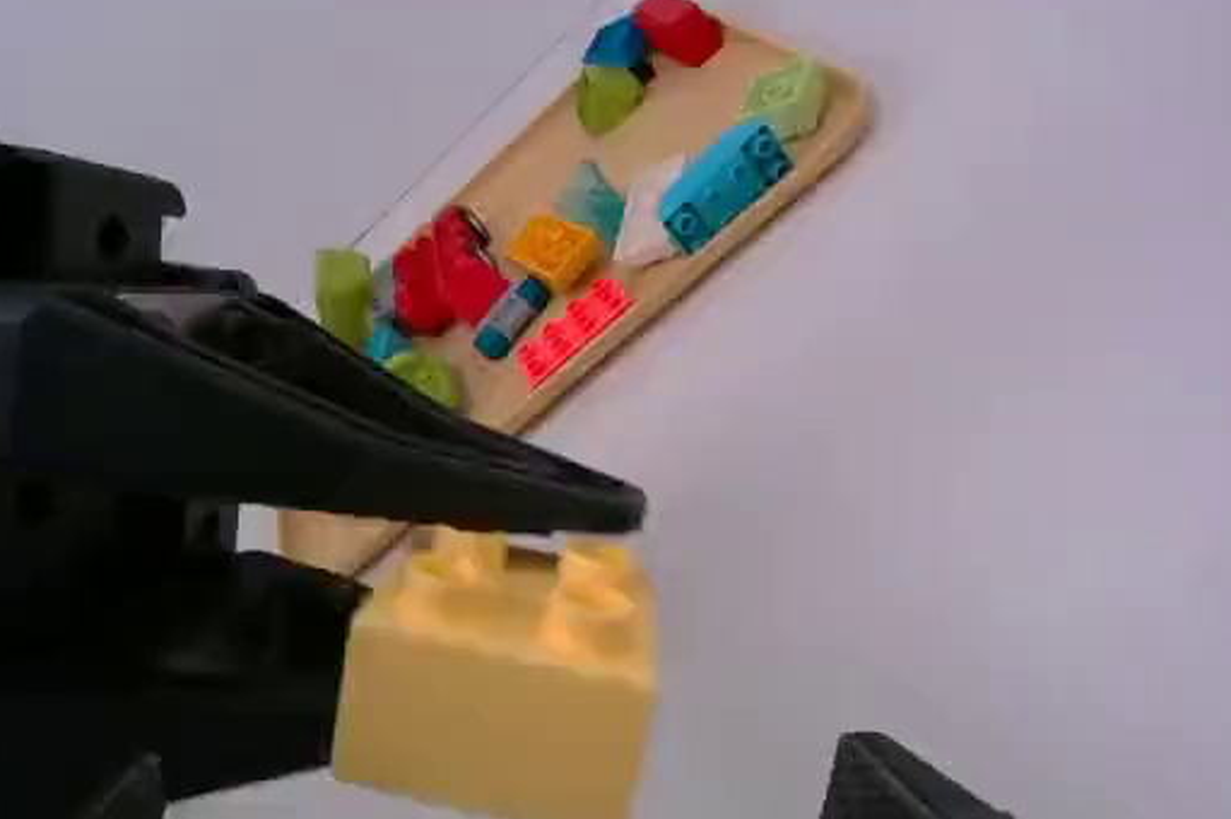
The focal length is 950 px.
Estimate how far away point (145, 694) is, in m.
0.115
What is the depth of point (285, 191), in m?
0.758
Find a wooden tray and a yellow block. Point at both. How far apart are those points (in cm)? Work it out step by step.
Wooden tray: pixel (690, 107), depth ≈ 53.4 cm
Yellow block: pixel (555, 251), depth ≈ 49.4 cm
Offset across the image ≈ 12.0 cm
Depth offset = 53.4 - 49.4 = 4.0 cm
Total distance = sqrt(offset across the image^2 + depth offset^2) = sqrt(12.0^2 + 4.0^2) = 12.6 cm
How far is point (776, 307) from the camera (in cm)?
39.3
